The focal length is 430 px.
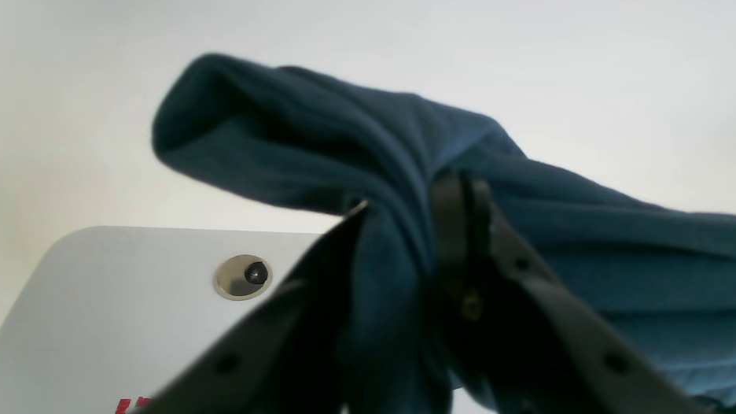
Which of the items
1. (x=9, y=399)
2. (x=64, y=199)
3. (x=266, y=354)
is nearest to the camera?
(x=266, y=354)

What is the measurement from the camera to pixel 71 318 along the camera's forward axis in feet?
1.61

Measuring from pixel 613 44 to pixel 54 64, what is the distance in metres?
0.60

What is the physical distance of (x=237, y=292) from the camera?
515mm

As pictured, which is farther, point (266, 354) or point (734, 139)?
point (734, 139)

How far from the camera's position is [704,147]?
1.611 ft

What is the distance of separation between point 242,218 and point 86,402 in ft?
0.84

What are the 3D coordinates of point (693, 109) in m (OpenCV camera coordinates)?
(0.388, -0.118, 0.464)

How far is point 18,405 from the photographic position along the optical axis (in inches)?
16.61

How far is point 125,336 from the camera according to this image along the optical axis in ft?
1.56

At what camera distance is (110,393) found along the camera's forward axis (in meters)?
0.43

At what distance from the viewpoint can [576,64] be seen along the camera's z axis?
452 mm

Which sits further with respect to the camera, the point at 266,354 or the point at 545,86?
the point at 545,86

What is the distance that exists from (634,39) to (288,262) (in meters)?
0.47

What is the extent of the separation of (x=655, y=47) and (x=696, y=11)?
49mm

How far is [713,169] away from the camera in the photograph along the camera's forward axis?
0.51 m

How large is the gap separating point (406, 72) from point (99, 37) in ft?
1.05

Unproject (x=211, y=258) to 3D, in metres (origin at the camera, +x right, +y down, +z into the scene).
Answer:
(-0.189, 0.064, 0.552)

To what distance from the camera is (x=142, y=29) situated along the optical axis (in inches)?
18.93

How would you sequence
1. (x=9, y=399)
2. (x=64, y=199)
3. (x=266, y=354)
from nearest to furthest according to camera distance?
(x=266, y=354) → (x=9, y=399) → (x=64, y=199)

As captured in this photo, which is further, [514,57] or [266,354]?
[514,57]

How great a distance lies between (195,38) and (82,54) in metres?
0.13

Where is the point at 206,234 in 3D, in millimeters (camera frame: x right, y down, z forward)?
(-203, 37, 579)
